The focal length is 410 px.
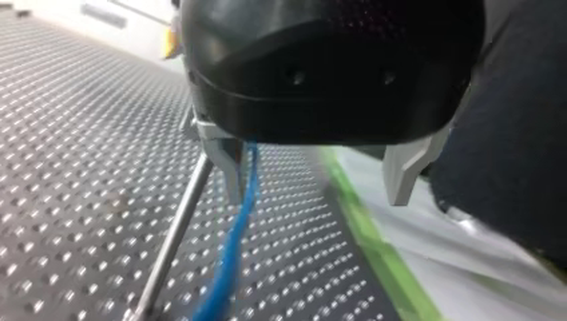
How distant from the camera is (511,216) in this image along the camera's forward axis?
742mm

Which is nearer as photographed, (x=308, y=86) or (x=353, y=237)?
(x=308, y=86)

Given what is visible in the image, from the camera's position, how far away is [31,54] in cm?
51.6

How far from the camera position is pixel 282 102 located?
0.272 ft

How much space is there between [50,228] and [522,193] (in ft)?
2.414

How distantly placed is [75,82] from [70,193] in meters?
0.266

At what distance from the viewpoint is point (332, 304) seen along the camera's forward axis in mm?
301

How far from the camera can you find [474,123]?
79.1 cm

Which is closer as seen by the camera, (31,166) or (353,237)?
(31,166)

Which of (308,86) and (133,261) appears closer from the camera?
(308,86)

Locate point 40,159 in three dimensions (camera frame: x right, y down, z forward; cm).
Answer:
(-18.6, -1.0, 30.6)

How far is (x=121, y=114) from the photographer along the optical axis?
0.463 m

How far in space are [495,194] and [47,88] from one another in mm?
725

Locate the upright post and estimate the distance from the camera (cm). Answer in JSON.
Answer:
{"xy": [175, 226], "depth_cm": 19.6}

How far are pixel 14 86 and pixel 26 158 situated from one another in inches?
6.02

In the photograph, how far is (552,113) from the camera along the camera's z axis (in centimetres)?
68.4

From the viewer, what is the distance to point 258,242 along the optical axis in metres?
0.333

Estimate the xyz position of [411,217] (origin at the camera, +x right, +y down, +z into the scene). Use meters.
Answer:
(0.183, 0.066, 0.606)
